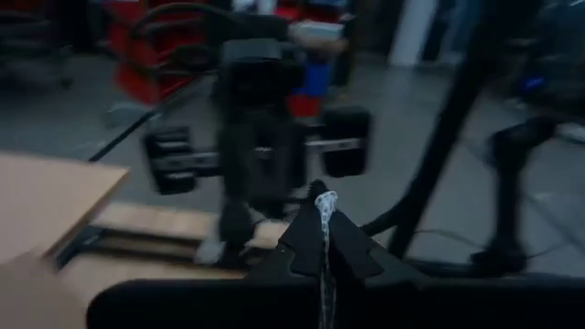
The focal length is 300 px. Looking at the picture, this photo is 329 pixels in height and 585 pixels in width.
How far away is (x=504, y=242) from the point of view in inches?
25.08

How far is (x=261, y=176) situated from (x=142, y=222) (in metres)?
0.688

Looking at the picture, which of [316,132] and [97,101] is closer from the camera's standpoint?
[316,132]

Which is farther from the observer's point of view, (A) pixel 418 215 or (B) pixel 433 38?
(B) pixel 433 38

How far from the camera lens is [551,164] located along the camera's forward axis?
296.9 cm

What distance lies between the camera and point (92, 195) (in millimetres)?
849

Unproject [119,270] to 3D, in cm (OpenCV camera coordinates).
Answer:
(-39.2, 23.0, 65.5)

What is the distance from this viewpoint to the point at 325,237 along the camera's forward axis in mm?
84

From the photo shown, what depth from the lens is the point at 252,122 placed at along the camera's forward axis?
0.758 feet

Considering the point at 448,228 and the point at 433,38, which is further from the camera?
the point at 433,38

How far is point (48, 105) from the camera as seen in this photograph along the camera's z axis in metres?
2.902

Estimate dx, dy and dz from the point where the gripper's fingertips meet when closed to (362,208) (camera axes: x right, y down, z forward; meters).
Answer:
(0.453, 0.267, 1.923)

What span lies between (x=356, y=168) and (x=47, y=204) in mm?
899

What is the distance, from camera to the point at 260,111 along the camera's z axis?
9.75 inches

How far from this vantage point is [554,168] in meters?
2.894

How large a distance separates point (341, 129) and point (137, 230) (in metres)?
0.694

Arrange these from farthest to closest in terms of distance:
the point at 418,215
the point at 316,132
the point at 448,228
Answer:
the point at 448,228 > the point at 418,215 > the point at 316,132

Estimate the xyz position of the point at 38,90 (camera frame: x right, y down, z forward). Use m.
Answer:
(-2.788, -0.839, 3.186)

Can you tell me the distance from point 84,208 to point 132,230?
169 mm

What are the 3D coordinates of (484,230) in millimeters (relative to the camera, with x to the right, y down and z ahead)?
(1234, 414, 1906)

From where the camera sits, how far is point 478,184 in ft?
7.937

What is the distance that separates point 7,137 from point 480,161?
4.095 metres

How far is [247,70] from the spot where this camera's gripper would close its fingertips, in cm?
16.3

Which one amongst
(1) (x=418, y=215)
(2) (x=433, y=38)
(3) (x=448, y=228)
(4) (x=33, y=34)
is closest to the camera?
(1) (x=418, y=215)

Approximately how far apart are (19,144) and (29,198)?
6.763ft

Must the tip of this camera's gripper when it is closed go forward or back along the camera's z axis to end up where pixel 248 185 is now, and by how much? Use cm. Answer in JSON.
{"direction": "forward", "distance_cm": 11.7}

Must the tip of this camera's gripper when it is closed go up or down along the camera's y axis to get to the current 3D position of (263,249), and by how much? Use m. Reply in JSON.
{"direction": "down", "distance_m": 0.182}
